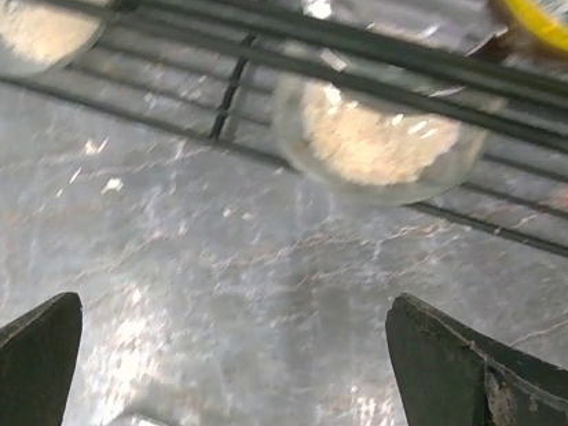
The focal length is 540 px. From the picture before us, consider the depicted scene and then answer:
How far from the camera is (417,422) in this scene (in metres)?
0.126

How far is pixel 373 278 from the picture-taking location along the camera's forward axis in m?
0.273

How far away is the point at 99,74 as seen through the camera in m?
0.295

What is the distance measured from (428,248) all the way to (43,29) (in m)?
0.224

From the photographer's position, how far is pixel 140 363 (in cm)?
27.4

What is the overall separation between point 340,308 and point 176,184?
10.7 centimetres

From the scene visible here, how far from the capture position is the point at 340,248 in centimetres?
27.6

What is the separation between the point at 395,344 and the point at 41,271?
21.4cm

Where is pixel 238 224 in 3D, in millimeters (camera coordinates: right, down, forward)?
(-24, 6, 281)

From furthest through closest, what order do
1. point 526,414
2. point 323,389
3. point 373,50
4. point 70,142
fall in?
1. point 70,142
2. point 323,389
3. point 373,50
4. point 526,414

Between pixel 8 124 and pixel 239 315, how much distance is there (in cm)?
17.1

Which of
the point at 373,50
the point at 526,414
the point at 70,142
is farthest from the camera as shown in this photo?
the point at 70,142

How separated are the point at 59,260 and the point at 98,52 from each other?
11.7 centimetres

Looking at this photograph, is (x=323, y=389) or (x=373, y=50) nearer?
(x=373, y=50)

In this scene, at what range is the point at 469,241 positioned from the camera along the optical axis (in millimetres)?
273

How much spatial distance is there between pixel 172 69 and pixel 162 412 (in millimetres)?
183

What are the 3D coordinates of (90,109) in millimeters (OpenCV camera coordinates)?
(-108, -58, 294)

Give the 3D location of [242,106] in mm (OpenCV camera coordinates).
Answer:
(-22, -56, 286)

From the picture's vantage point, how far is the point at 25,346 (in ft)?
0.348

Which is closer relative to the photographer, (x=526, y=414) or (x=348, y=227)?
(x=526, y=414)

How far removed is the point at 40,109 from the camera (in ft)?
0.972

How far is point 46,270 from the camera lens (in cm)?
28.3

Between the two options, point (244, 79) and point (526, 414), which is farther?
point (244, 79)
